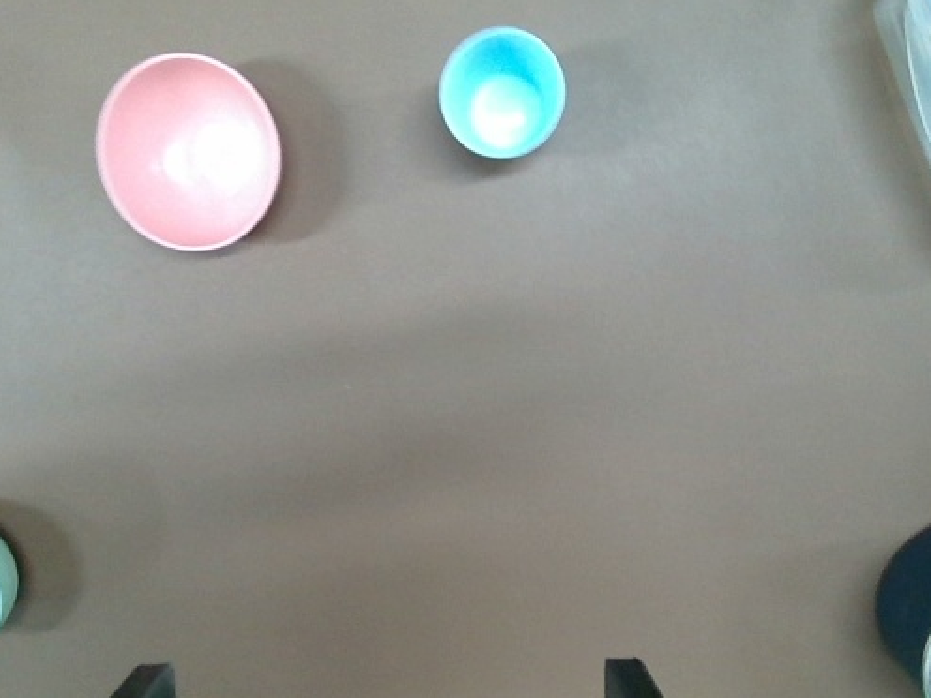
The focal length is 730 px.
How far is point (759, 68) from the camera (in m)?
0.498
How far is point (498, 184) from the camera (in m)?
0.539
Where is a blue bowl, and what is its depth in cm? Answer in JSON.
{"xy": [502, 91], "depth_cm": 52.0}
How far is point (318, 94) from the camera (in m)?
0.540
